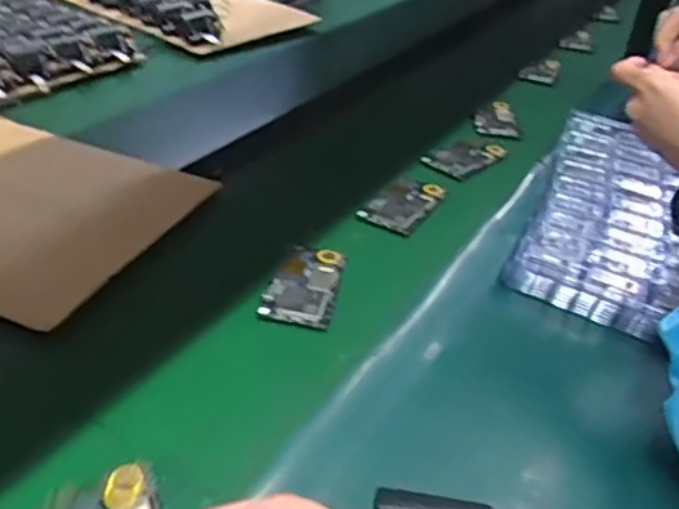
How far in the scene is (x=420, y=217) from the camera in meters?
0.832

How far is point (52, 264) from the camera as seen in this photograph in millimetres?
658

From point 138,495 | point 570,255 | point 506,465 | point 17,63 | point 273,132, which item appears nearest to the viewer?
point 138,495

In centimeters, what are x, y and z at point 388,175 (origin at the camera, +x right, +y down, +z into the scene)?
(8.0, -12.9, 119.8)

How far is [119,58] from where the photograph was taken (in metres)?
1.078

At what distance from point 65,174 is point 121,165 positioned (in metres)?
0.075

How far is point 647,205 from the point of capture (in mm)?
851

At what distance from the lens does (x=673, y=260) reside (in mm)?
753

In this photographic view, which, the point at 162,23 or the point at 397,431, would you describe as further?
the point at 162,23

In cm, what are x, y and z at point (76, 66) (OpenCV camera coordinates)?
(-37.2, -26.6, 102.7)

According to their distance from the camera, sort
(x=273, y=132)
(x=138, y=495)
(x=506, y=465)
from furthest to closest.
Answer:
(x=273, y=132) > (x=506, y=465) > (x=138, y=495)

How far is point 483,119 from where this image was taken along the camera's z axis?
1.076 metres

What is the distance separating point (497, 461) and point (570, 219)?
0.340m

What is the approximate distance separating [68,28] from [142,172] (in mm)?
388

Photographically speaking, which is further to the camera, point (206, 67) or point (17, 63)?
point (206, 67)

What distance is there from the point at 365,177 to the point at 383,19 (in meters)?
0.383

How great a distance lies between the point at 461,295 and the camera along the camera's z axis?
2.322ft

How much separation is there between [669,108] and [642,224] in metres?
0.215

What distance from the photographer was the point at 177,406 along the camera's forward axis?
1.958ft

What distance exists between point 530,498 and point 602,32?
1.184 m

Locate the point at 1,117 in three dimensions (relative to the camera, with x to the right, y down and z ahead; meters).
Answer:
(-0.426, -0.172, 0.915)

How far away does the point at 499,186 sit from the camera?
0.899 meters
